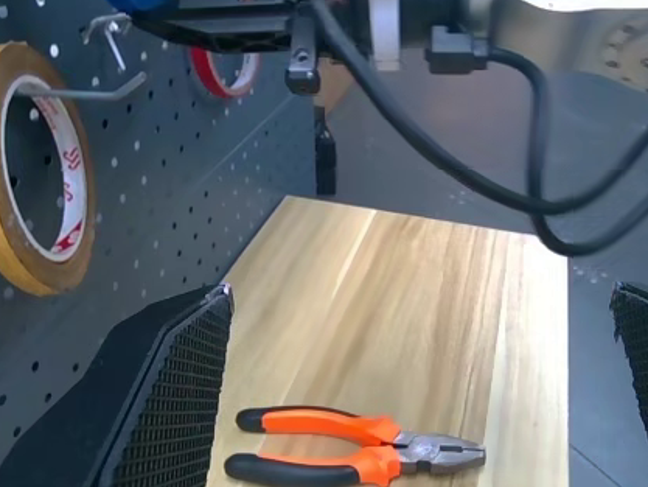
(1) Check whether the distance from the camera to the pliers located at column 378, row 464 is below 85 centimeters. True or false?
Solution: True.
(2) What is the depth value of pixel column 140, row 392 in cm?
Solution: Approximately 7.0 centimeters.
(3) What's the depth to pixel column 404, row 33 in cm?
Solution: Approximately 24.4 centimeters.
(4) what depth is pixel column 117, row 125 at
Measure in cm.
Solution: Approximately 35.2 centimeters.
